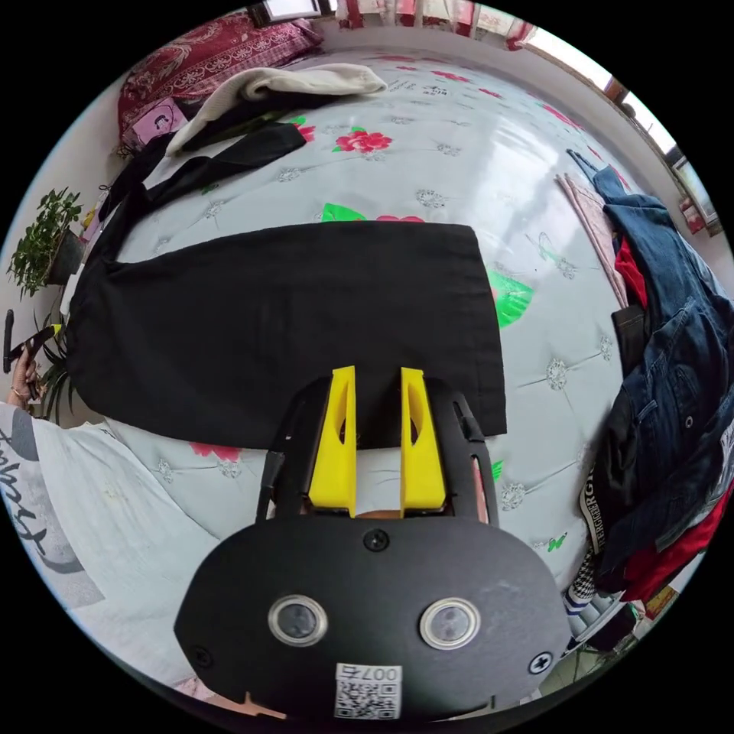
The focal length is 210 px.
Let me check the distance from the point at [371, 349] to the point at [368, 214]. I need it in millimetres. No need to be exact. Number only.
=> 125
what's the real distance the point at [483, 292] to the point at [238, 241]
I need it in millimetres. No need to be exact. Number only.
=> 224
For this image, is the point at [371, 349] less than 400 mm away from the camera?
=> Yes
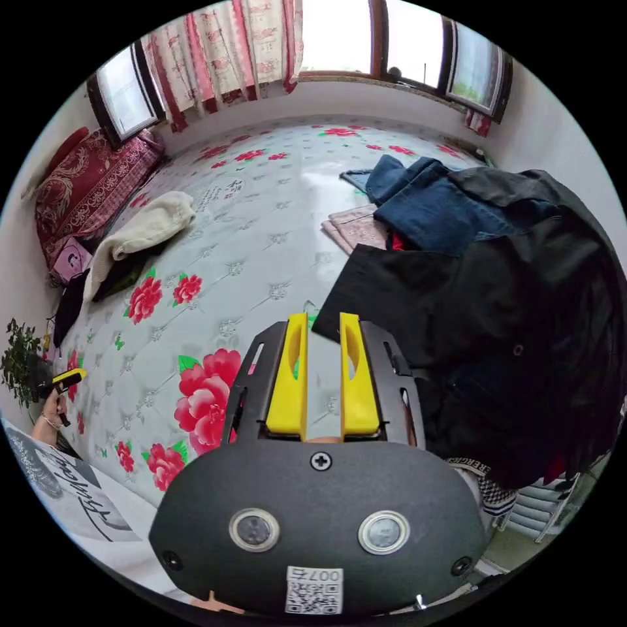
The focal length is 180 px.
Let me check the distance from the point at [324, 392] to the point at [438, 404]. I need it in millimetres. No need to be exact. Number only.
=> 150
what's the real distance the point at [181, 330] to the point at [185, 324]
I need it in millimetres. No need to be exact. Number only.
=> 12
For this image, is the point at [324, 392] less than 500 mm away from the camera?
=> Yes
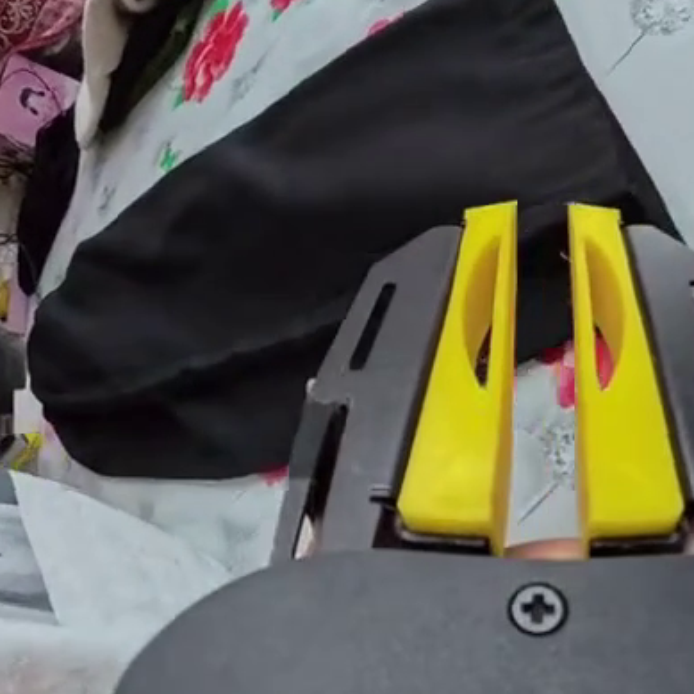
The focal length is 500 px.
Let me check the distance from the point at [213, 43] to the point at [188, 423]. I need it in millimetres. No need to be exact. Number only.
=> 364
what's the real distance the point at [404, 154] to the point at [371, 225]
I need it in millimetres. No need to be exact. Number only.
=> 40
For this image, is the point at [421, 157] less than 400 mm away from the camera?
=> Yes
